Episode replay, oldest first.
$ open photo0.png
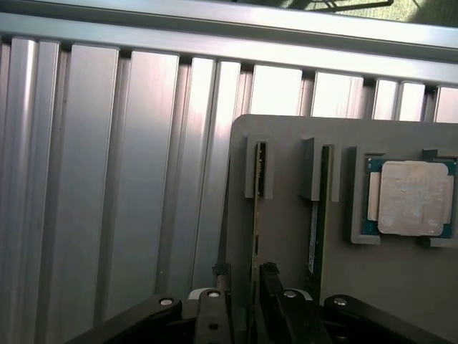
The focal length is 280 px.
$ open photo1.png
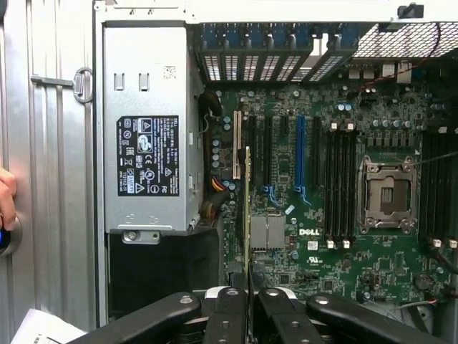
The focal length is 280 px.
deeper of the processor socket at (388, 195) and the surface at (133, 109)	the processor socket at (388, 195)
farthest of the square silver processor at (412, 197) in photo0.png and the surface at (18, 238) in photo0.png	the surface at (18, 238) in photo0.png
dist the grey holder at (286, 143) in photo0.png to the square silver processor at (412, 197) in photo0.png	8 centimeters
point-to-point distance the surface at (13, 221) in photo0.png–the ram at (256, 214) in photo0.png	16 centimeters
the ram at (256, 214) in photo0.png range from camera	16 centimeters
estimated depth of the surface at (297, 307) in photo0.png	9 centimeters
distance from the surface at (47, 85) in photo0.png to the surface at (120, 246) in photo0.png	12 centimeters
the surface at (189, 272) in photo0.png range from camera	18 centimeters
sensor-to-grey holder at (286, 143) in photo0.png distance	18 centimeters
